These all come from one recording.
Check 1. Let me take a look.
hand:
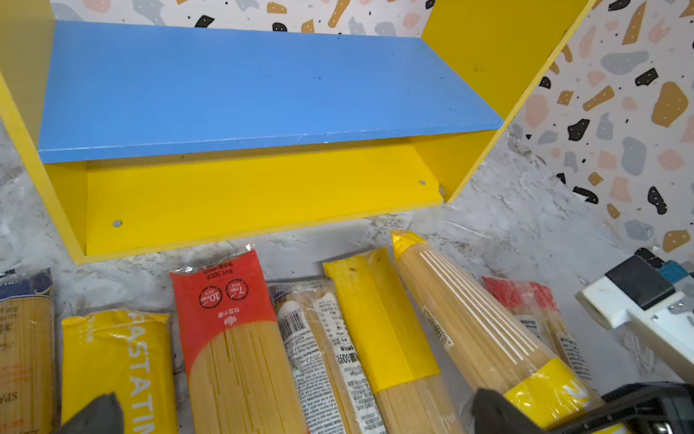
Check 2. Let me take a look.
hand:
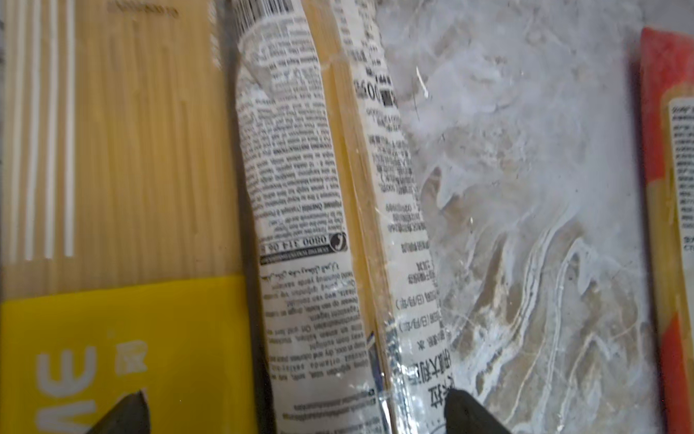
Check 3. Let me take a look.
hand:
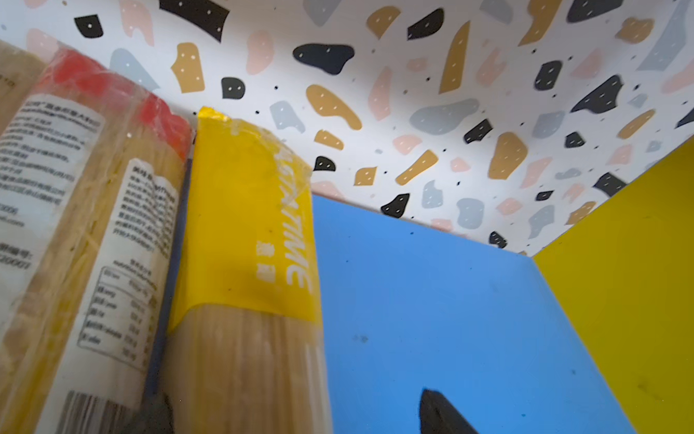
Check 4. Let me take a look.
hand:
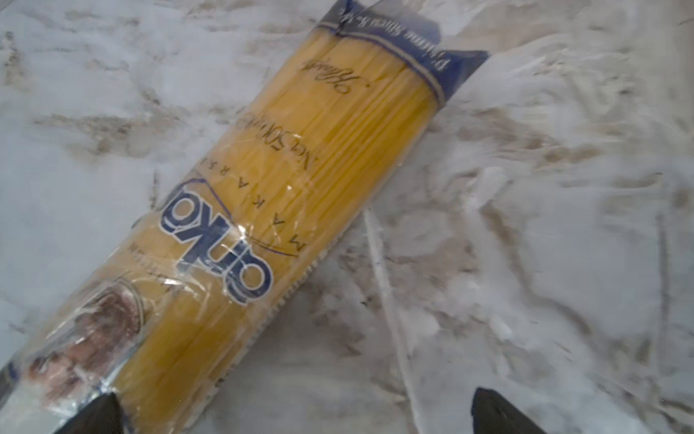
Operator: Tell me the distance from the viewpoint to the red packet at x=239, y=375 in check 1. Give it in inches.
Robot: 10.6 inches
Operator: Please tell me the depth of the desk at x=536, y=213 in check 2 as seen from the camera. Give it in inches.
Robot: 8.4 inches
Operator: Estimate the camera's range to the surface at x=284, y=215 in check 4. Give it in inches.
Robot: 5.1 inches
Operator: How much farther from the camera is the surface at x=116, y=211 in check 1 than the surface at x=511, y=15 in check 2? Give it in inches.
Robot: 4.9 inches
